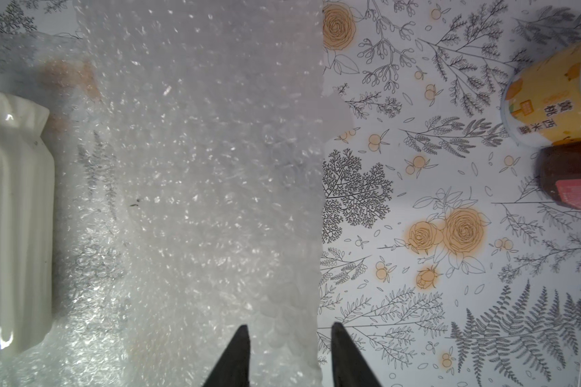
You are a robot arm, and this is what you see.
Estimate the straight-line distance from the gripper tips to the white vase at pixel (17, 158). That's about 272 mm.
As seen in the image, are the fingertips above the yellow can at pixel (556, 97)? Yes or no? No.
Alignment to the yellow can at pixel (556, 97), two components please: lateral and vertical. 209 mm right and 79 mm up to line up with the yellow can at pixel (556, 97).
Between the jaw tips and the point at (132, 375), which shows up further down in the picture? In the picture, the point at (132, 375) appears further down.
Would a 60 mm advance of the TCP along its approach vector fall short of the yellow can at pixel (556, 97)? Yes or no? Yes
